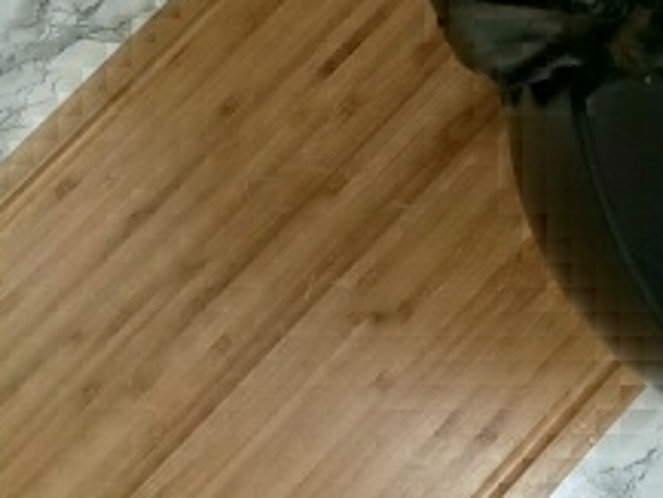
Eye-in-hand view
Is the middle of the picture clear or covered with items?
Clear, nothing on it
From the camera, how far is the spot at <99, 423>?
Approx. 443 millimeters
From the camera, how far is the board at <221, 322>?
Approx. 447 millimeters
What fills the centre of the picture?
It is a wooden board with a striped grain.
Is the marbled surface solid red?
No, the marbled surface is white with grey veins.
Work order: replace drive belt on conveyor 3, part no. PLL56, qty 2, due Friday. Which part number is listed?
PLL56
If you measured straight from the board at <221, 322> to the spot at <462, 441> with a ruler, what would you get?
Approx. 126 millimeters
